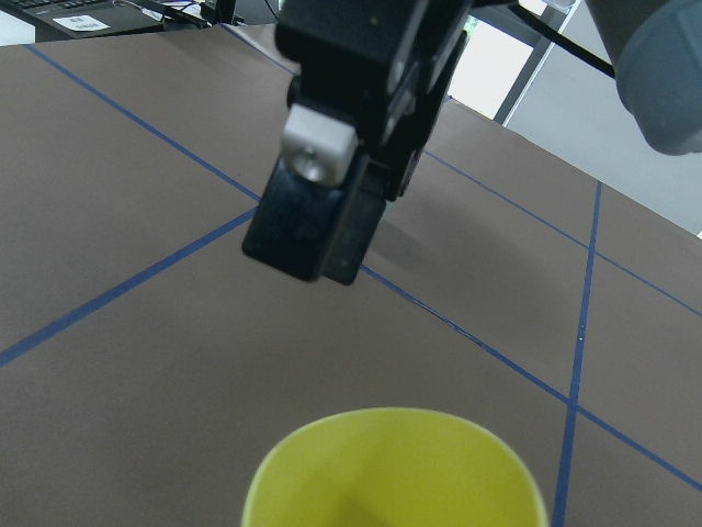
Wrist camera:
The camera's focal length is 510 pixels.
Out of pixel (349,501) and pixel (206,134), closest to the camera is pixel (349,501).
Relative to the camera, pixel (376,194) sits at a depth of 18 cm.
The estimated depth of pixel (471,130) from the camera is 110 cm.
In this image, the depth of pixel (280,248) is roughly 13 cm.
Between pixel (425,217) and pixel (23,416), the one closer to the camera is pixel (23,416).
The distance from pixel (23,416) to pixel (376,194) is 28 cm.
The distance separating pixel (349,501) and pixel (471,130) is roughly 103 cm.
